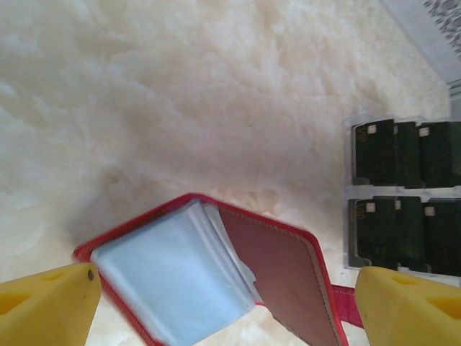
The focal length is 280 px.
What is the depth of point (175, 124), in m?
0.23
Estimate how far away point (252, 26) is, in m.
0.30
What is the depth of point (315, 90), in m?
0.36
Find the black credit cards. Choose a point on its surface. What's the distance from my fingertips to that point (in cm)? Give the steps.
Where the fingertips would meet: at (228, 278), depth ≈ 9.4 cm
Black credit cards: at (400, 155), depth ≈ 35.6 cm
Ahead = object depth - fingertip depth = 35.6 - 9.4 = 26.2 cm
Right of the fingertips ≈ 22.0 cm
Down from the fingertips ≈ -6.0 cm
Total distance = sqrt(ahead^2 + right^2 + down^2) = sqrt(26.2^2 + 22.0^2 + (-6.0)^2) = 34.7 cm
